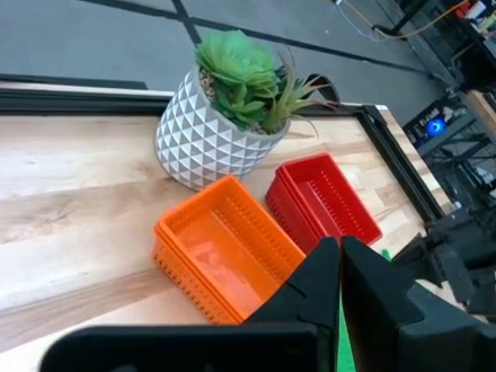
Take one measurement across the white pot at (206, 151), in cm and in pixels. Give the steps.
Physical size ≈ 12.4 cm
Opposite edges: (164, 110), (256, 165)
Size in the image = √((256 − 164)² + (165 − 110)²) = 107 px
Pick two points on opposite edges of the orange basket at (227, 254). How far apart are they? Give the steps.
Physical size ≈ 12.0 cm
Opposite edges: (182, 287), (265, 211)
Size in the image = √((265 − 182)² + (287 − 211)²) = 113 px
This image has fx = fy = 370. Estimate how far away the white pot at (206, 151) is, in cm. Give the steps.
Distance = focal length × physical size / size in the image = 370 × 12.4 / 107 = 42.9 cm
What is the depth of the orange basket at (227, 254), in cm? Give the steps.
Distance = focal length × physical size / size in the image = 370 × 12.0 / 113 = 39.3 cm
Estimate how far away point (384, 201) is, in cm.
74.8
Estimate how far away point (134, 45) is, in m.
1.78
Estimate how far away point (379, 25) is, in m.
4.56
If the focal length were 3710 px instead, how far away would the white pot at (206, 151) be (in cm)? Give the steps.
Distance = focal length × physical size / size in the image = 3710 × 12.4 / 107 = 429.9 cm
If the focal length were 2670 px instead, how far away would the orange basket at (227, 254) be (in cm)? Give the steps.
Distance = focal length × physical size / size in the image = 2670 × 12.0 / 113 = 283.5 cm
